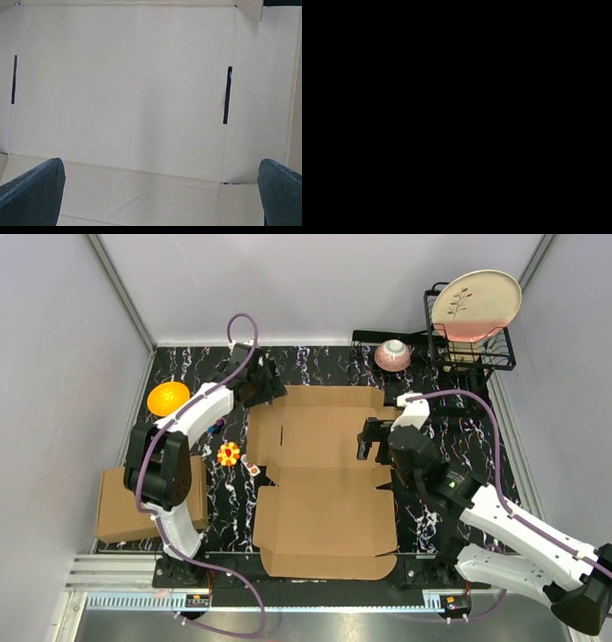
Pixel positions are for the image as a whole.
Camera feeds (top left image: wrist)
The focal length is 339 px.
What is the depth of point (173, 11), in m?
0.360
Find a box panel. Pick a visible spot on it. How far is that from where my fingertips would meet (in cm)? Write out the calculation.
Where the fingertips would meet: at (159, 167), depth ≈ 14.9 cm
Box panel: at (118, 78), depth ≈ 37.6 cm
Ahead = object depth − fingertip depth = 37.6 − 14.9 = 22.7 cm
Right of the fingertips ≈ -4.9 cm
Down from the fingertips ≈ -7.0 cm
Distance = √(ahead² + right² + down²) = √(22.7² + (-4.9)² + (-7.0)²) = 24.3 cm
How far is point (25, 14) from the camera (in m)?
0.402
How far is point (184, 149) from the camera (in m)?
0.357
